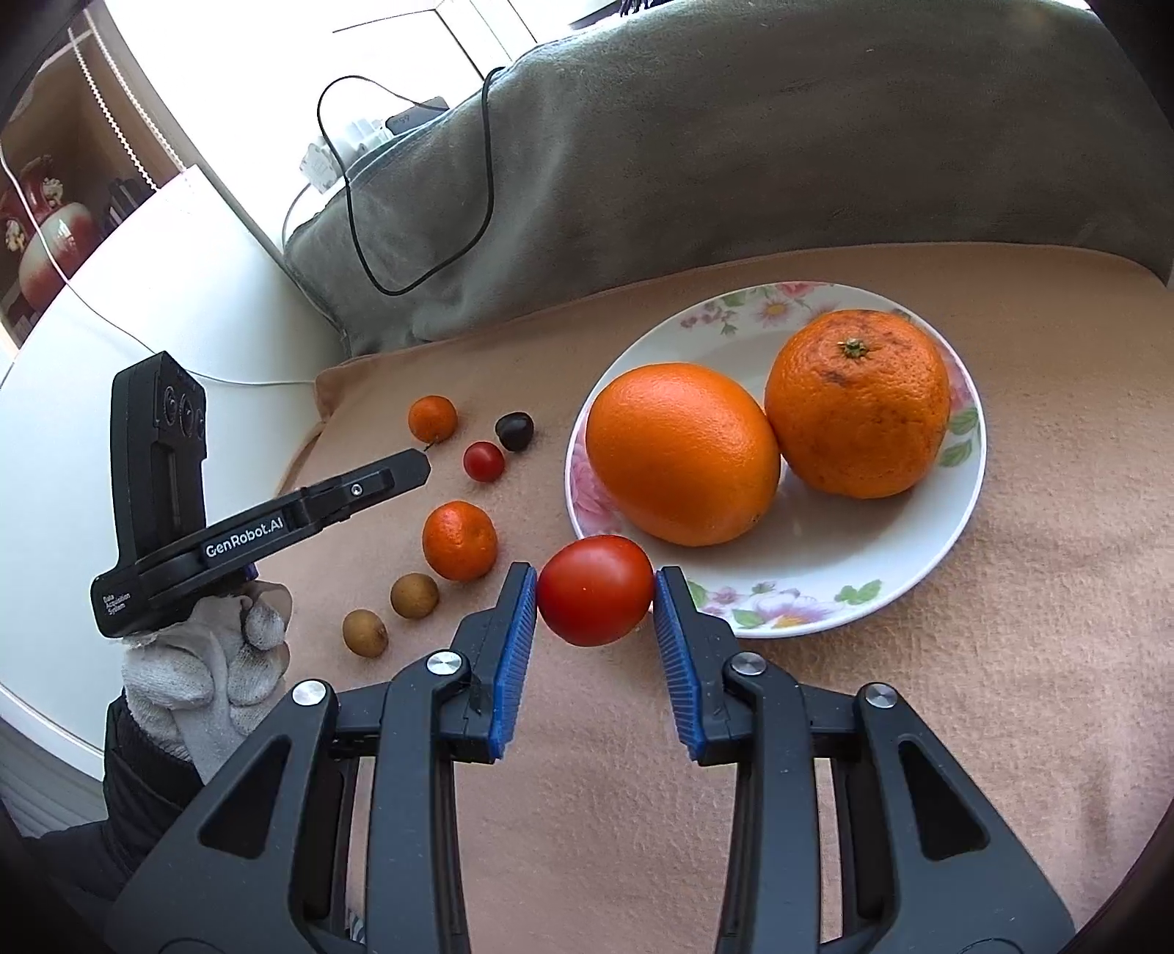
how far away is the red tomato at pixel (594, 589) from the camera in this shot
(A) 4 inches (B) 8 inches

A

Quick one: is the red tomato at pixel (594, 589) under 3 inches wide?
(A) Yes (B) No

A

